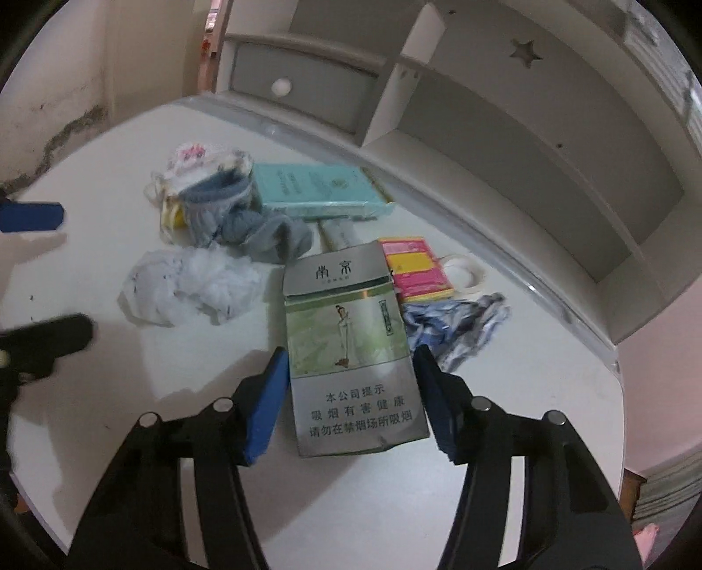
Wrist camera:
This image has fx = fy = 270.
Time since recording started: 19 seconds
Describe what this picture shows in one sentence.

A black gripper with blue pads holds a cigarette pack over a white table scattered with small packets, crumpled plastic and cloth, with a shelf unit behind.

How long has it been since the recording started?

19 seconds

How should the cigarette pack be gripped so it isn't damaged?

Gently by its sides, without crushing it.

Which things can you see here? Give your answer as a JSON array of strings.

["cigarette pack", "teal box", "pink and yellow packet", "crumpled clear plastic", "crumpled blue and silver wrapper", "gray-blue cloth", "white ring-shaped roll", "white table", "shelf unit", "black gripper fingers with blue pads"]

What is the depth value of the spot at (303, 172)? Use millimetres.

187 mm

